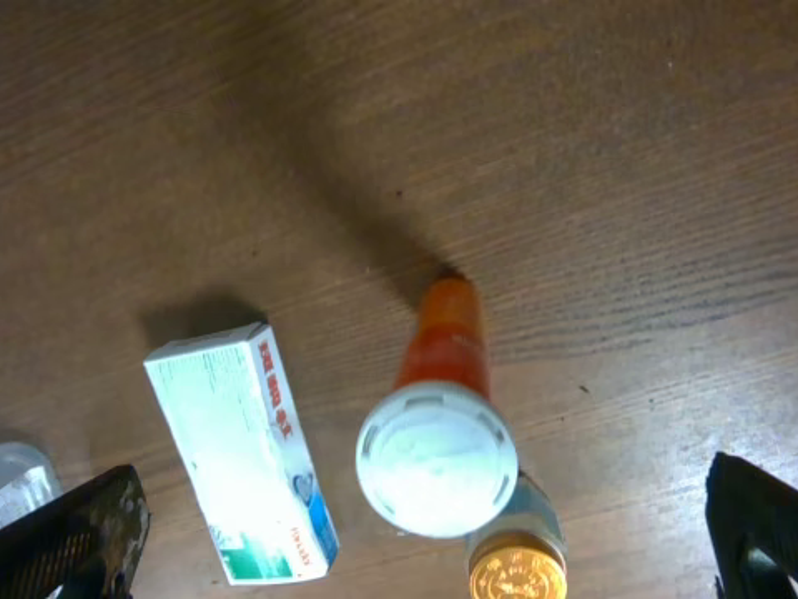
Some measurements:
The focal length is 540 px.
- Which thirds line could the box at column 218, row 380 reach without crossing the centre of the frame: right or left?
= left
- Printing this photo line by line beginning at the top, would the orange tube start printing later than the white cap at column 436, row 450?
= no
